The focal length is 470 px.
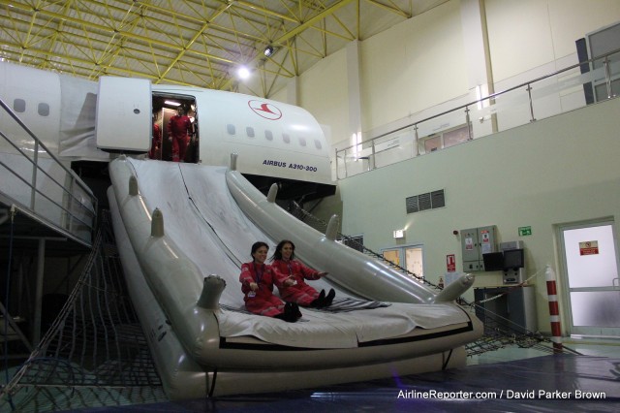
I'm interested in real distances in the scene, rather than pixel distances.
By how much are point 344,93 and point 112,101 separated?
9.82 meters

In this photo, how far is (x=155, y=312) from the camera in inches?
168

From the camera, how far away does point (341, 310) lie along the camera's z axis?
4457 millimetres

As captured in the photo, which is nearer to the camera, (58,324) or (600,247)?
(58,324)

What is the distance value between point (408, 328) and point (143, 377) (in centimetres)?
212

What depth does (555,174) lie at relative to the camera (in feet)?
23.5

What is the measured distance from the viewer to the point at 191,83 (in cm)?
2152

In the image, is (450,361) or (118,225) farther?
(118,225)

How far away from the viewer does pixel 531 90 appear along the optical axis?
313 inches

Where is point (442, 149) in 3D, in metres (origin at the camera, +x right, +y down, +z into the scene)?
(2.49, -1.07, 8.91)

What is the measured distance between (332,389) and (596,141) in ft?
18.4

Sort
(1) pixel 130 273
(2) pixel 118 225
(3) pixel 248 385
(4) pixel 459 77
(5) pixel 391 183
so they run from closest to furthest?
(3) pixel 248 385 → (1) pixel 130 273 → (2) pixel 118 225 → (5) pixel 391 183 → (4) pixel 459 77

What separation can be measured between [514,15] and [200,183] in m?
8.99

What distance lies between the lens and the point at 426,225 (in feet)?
29.7

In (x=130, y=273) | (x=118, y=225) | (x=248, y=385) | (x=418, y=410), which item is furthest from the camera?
(x=118, y=225)

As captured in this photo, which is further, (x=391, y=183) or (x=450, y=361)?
(x=391, y=183)

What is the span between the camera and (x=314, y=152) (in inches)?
430

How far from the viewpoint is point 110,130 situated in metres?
8.03

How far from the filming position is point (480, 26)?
479 inches

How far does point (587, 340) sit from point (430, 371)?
3704 mm

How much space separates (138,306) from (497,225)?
19.1ft

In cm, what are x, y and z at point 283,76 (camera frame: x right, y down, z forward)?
(-112, -548, 1992)

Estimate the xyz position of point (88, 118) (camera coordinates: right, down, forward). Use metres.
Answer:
(-4.06, -1.61, 8.68)
